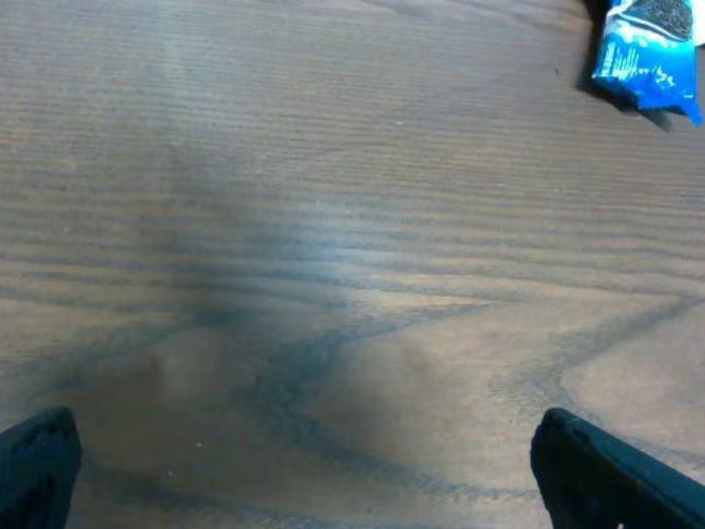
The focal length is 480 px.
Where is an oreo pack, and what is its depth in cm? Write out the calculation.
Pixel: (646, 63)
Opposite edges: (598, 62), (695, 62)
Size in the image = 695 - 598 = 97 px
True size ~ 5.3 cm
Distance from the camera = focal length * true size / size in the image = 480 * 5.3 / 97 = 26.2 cm
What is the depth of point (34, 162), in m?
0.200
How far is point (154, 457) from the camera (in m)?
0.161
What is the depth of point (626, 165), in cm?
25.6
